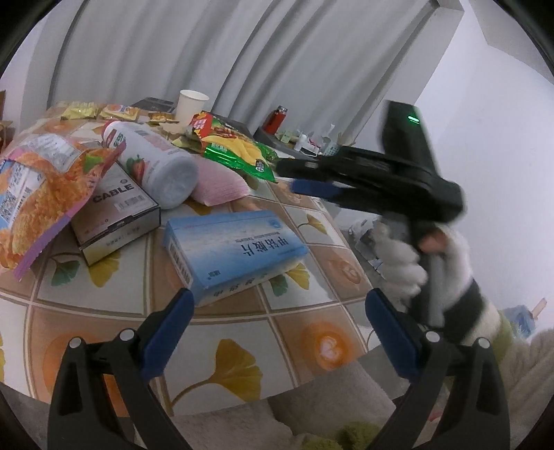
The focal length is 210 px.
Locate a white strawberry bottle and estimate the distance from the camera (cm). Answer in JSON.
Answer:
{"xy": [152, 166], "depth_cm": 16.1}

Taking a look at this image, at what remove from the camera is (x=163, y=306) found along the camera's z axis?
5.31 inches

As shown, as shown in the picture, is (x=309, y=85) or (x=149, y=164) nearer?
(x=149, y=164)

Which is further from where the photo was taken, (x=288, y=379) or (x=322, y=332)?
(x=322, y=332)

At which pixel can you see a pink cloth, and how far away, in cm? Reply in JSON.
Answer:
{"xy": [218, 185], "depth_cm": 24.3}

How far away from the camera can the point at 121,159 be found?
0.575 feet

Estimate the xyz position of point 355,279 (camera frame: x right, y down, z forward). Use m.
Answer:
(0.114, 0.067, 0.289)

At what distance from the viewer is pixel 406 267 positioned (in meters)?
0.159

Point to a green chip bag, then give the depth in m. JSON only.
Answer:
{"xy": [235, 149], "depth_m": 0.303}

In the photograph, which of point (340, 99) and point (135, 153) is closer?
point (135, 153)

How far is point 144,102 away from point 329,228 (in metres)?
0.872

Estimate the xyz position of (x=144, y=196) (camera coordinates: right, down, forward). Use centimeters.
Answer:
(-11.6, -3.3, 16.0)

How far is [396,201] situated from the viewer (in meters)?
0.146

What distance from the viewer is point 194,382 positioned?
0.104 m

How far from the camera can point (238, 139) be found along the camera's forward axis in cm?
32.0

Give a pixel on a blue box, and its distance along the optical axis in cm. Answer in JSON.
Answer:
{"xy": [235, 249], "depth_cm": 17.5}

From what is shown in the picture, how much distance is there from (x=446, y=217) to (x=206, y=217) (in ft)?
0.685

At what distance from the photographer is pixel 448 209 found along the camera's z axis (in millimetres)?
128

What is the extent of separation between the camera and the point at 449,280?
0.461ft

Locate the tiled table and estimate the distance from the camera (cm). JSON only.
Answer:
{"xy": [242, 350], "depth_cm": 14.0}

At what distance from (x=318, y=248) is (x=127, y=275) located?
0.244 m

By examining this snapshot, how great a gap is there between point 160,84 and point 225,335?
1.160m

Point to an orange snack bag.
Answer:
(35, 194)
